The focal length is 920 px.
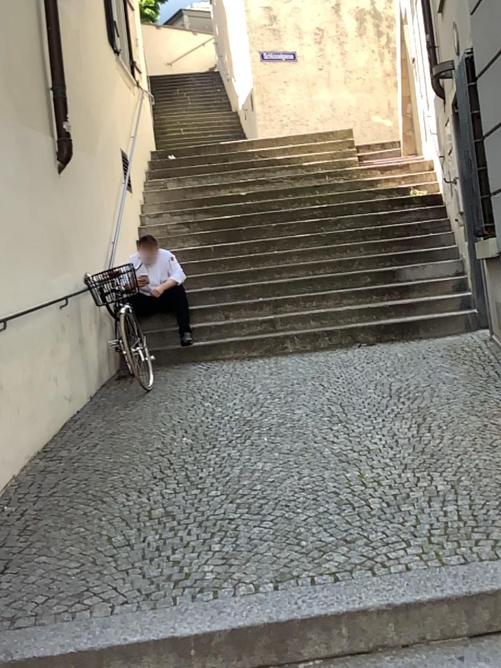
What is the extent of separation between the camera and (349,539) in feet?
11.6

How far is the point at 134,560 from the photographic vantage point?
3.61 m

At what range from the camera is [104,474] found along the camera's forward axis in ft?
16.0

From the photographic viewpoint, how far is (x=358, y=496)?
4.04 meters

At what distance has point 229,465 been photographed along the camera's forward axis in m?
4.75

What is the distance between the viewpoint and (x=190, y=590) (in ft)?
10.7
